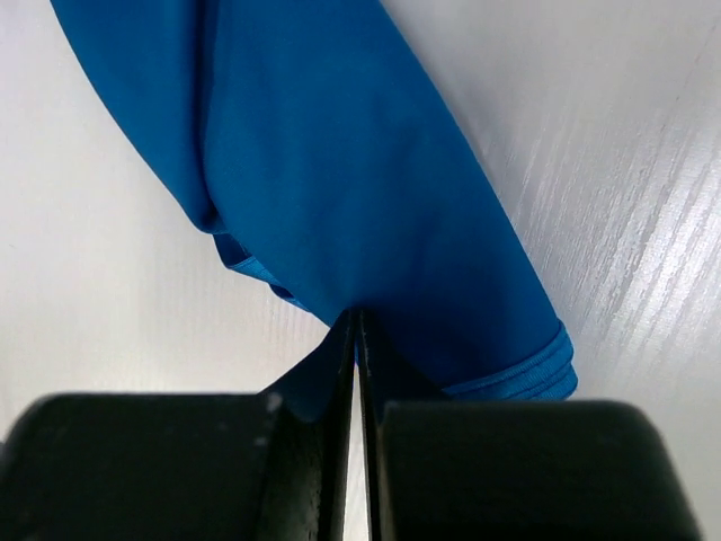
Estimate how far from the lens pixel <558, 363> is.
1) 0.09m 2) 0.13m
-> 2) 0.13m
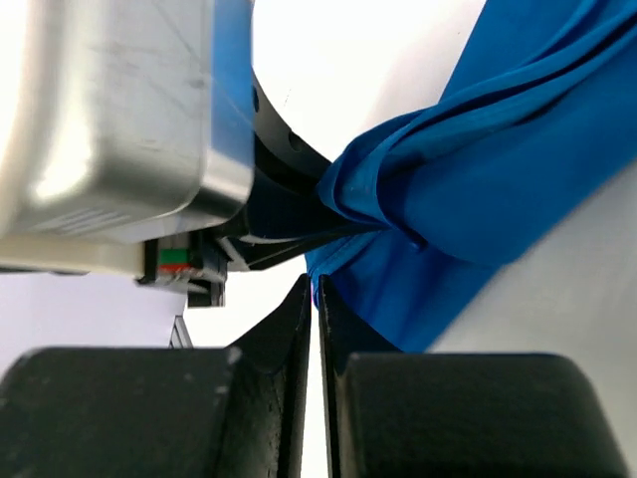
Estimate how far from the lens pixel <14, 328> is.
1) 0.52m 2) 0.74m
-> 1) 0.52m
